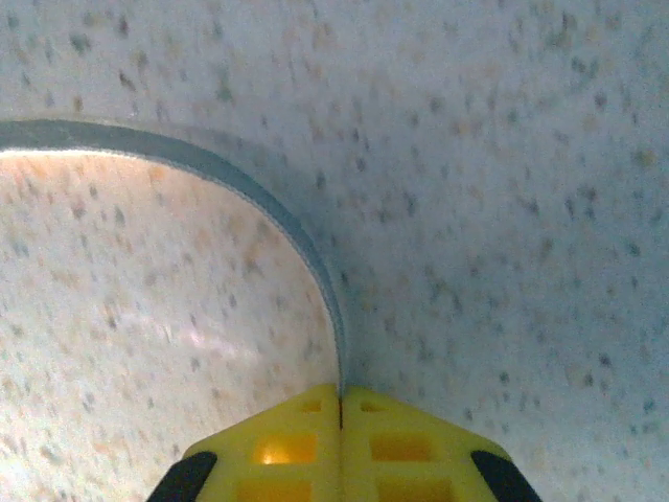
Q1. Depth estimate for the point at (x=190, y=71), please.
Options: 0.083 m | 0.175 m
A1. 0.083 m

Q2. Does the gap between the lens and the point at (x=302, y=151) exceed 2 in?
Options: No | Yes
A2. Yes

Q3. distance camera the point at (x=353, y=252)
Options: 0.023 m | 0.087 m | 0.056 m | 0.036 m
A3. 0.087 m

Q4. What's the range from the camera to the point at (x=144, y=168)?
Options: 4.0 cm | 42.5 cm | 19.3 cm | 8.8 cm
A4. 8.8 cm

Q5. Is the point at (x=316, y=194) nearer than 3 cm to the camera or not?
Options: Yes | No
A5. No

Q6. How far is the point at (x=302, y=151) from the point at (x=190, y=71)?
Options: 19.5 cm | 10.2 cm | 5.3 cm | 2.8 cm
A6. 2.8 cm

